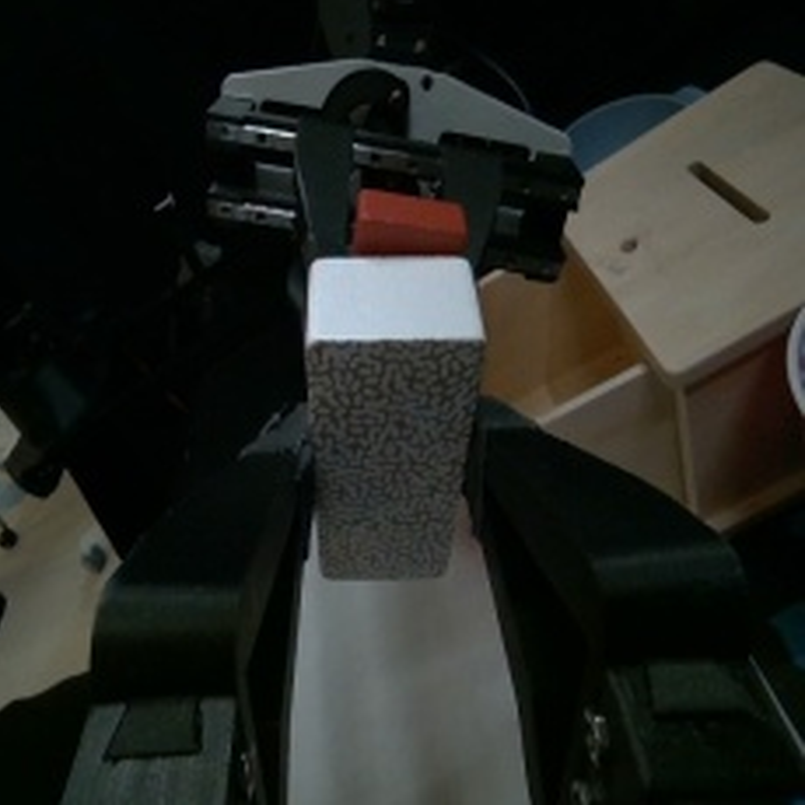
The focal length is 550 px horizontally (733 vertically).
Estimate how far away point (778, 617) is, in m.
0.275
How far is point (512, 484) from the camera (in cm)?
10.2
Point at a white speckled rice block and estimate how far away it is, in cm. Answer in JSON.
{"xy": [393, 400], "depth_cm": 11.8}
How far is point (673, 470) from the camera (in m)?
0.306
